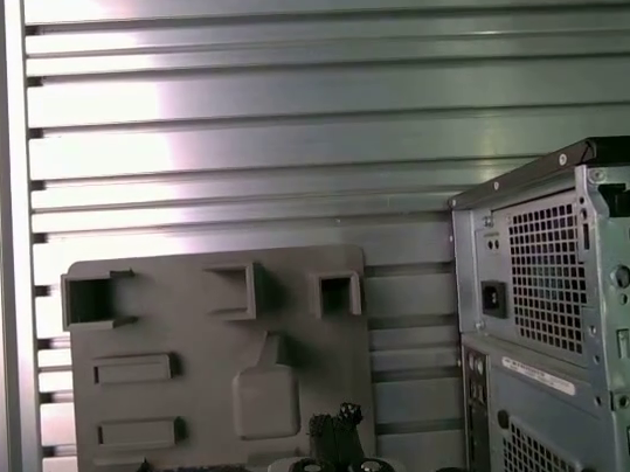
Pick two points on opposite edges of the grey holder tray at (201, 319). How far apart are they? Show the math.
Physical span ≈ 21.8 cm
Edge pixels: (73, 396), (370, 369)
Span in pixels = sqrt((370 - 73)^2 + (396 - 369)^2) = 298 px
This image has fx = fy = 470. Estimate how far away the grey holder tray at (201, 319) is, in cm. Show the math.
Depth = focal length * physical span / span in pixels = 470 * 21.8 / 298 = 34.4 cm
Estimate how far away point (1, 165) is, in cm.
34.6
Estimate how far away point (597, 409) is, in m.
0.188
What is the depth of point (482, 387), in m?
0.307
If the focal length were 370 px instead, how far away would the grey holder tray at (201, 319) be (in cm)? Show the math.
Depth = focal length * physical span / span in pixels = 370 * 21.8 / 298 = 27.1 cm
